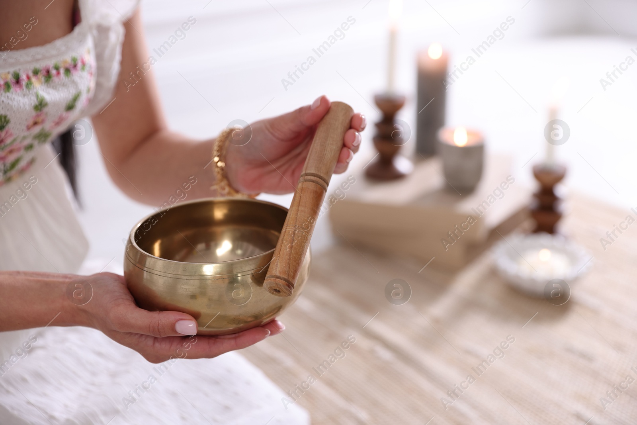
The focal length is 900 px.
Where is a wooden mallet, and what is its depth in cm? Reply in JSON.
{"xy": [307, 199], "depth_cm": 71.4}
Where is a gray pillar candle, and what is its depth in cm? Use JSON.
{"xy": [430, 97], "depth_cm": 123.9}
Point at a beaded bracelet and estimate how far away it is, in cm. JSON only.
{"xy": [221, 167], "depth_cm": 86.2}
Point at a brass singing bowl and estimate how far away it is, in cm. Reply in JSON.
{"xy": [210, 263], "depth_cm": 67.8}
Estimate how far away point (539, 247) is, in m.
1.084
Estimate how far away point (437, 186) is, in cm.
116.2
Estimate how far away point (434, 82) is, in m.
1.224
